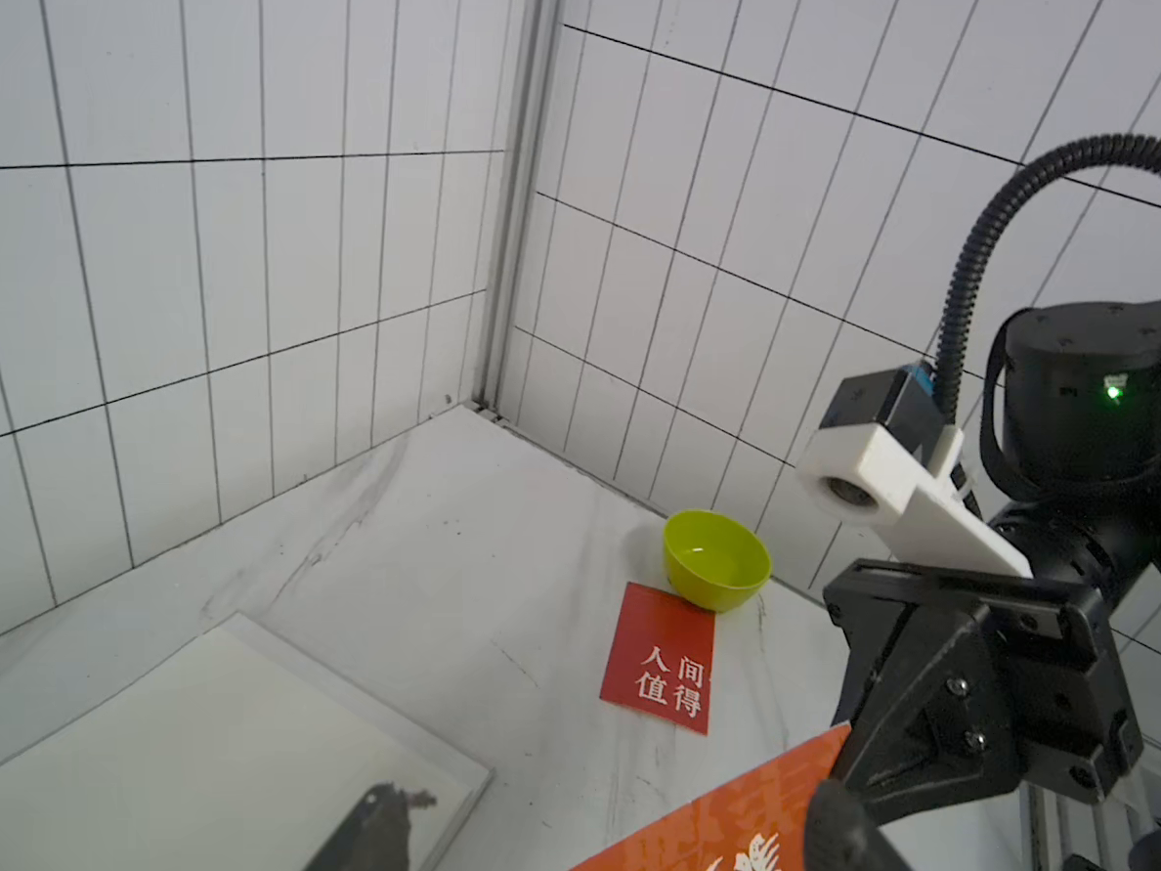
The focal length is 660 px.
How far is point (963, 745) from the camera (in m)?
0.240
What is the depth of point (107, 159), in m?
0.429
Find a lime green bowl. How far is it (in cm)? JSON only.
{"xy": [715, 550], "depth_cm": 70.7}
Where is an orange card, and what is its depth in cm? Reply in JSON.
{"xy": [657, 676], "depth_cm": 57.1}
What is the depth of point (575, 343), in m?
0.841
